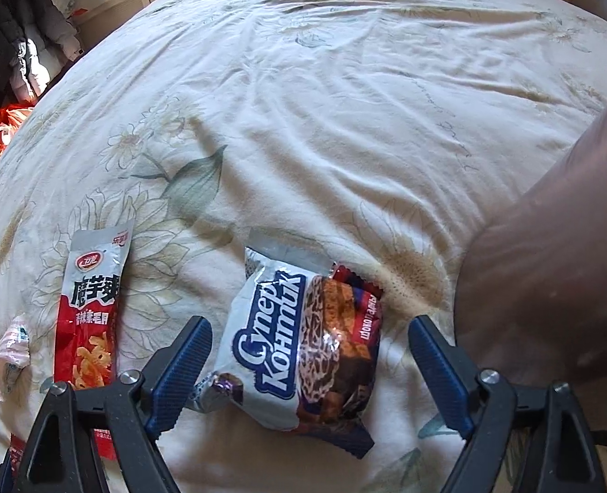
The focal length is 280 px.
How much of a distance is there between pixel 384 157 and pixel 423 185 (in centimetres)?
3.0

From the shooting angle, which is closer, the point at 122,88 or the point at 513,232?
the point at 513,232

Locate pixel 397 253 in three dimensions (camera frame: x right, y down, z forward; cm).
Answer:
(4.9, 0.4, 14.2)

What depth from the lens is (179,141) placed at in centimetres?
18.6

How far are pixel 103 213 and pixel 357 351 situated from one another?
18.5cm

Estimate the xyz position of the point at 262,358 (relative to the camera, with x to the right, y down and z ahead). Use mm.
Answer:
(-14, 38, 91)

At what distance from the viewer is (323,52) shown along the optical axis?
25.1cm

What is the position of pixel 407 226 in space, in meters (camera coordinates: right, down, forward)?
(0.058, -0.011, 0.150)

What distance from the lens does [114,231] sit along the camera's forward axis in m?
0.156

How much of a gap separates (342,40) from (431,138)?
0.633ft

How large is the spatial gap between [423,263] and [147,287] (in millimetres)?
151

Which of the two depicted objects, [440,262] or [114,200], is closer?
[440,262]

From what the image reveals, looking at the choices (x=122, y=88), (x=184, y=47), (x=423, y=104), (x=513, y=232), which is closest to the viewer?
(x=513, y=232)

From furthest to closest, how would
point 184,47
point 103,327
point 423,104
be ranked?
point 184,47, point 423,104, point 103,327

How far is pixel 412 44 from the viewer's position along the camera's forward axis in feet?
0.878

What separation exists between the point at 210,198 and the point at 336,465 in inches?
6.11

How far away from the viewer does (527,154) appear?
176mm

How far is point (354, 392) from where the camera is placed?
0.290 feet

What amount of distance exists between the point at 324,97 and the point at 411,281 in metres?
0.158

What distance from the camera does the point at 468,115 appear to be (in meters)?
0.198

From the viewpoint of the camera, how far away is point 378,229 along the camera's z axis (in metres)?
0.146

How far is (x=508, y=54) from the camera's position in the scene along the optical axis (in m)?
0.279

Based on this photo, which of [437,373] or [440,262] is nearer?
[437,373]
